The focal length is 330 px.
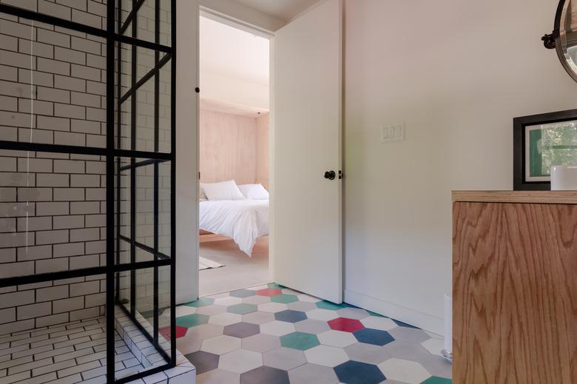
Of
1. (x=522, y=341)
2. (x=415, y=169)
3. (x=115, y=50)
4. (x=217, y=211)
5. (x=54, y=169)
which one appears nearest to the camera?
(x=522, y=341)

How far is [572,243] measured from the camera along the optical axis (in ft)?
1.96

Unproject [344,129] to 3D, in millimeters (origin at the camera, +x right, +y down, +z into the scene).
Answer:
(401, -447, 2350)

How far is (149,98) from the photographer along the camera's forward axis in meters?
1.33

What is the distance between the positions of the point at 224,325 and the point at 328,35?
206 centimetres

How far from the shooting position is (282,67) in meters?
2.76

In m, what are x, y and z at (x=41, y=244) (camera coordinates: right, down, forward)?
(-1.04, 0.22, 1.38)

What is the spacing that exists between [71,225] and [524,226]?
179 cm

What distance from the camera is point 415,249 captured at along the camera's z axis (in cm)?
192

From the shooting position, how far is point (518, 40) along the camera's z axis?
151 centimetres

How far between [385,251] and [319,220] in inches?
20.9

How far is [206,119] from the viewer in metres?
5.86

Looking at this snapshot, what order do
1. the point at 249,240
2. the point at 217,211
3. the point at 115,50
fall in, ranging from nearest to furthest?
the point at 115,50 < the point at 249,240 < the point at 217,211

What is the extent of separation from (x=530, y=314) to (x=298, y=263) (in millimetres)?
2015

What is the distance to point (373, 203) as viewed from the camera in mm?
2154

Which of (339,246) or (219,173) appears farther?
(219,173)

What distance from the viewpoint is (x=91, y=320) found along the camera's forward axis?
1.57 metres

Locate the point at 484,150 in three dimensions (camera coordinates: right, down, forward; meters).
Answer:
(0.98, -0.21, 1.62)

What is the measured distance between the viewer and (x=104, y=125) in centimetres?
125

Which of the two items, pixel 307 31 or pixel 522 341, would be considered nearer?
pixel 522 341

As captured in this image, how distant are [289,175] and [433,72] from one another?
129cm

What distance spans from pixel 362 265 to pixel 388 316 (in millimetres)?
352

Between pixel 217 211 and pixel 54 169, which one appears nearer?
pixel 54 169
